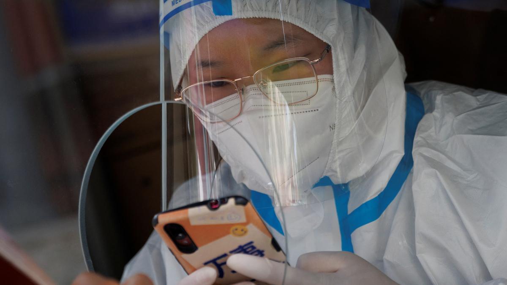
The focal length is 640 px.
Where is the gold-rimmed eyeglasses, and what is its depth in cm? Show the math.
Pixel: (266, 80)
Edges: (175, 99), (329, 50)
Span in pixels = √((329 - 175)² + (99 - 50)²) = 162 px
Actual span ≈ 13.7 cm
Distance from the camera = focal length × actual span / span in pixels = 640 × 13.7 / 162 = 54.1 cm
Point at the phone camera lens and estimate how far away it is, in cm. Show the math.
Pixel: (180, 237)
Edges: (167, 224), (193, 251)
Span in pixels = √((193 - 167)² + (251 - 224)²) = 37 px
Actual span ≈ 2.6 cm
Distance from the camera = focal length × actual span / span in pixels = 640 × 2.6 / 37 = 45.0 cm
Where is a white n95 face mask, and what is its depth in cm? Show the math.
Pixel: (279, 140)
Edges: (231, 166), (335, 108)
Span in pixels = √((335 - 231)² + (166 - 108)²) = 119 px
Actual span ≈ 9.9 cm
Distance from the camera = focal length × actual span / span in pixels = 640 × 9.9 / 119 = 53.2 cm
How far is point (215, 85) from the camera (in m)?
0.541
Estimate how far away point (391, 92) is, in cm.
65.1
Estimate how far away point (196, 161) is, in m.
0.505
